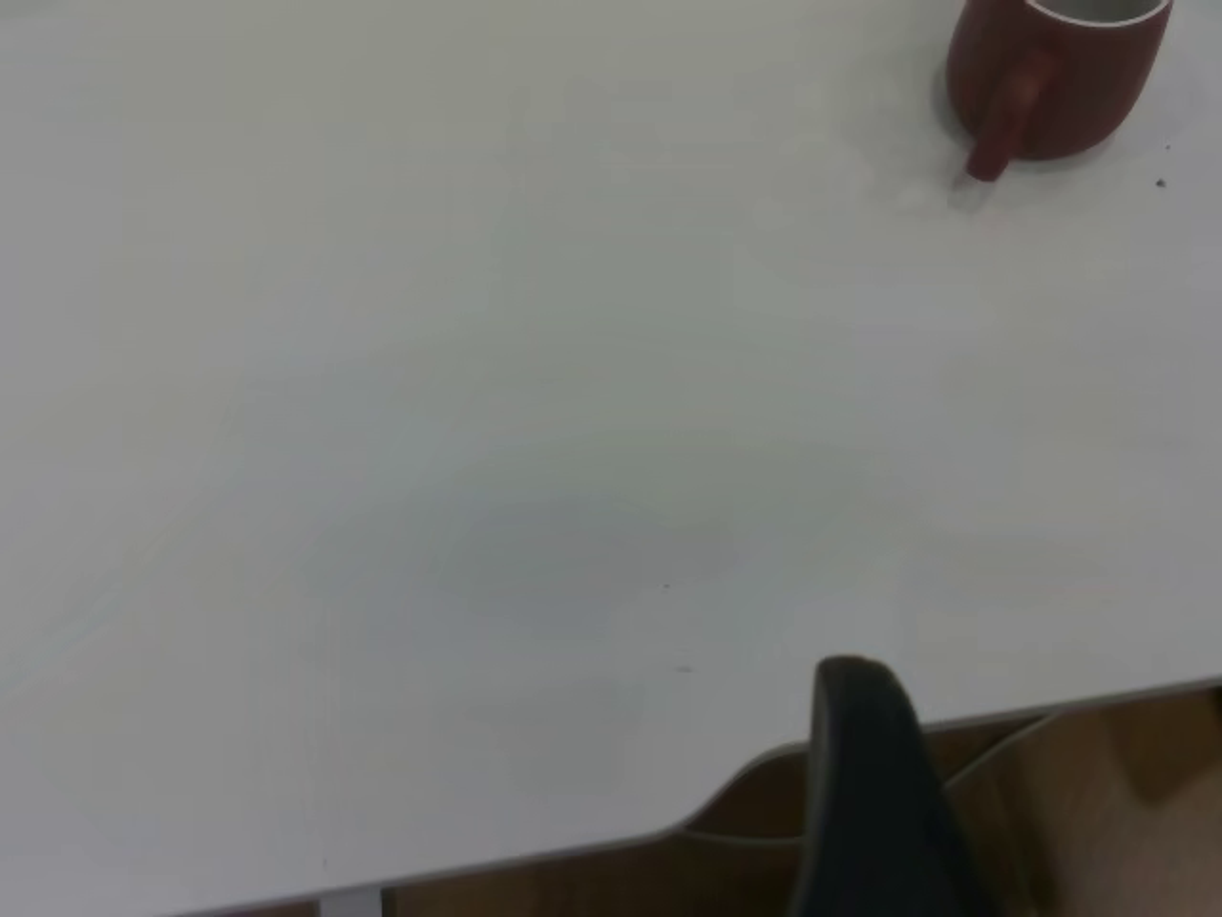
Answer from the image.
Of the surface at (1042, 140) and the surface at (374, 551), the surface at (1042, 140) is higher.
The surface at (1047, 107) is 46 mm above the work surface.
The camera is 460 mm above the work surface.
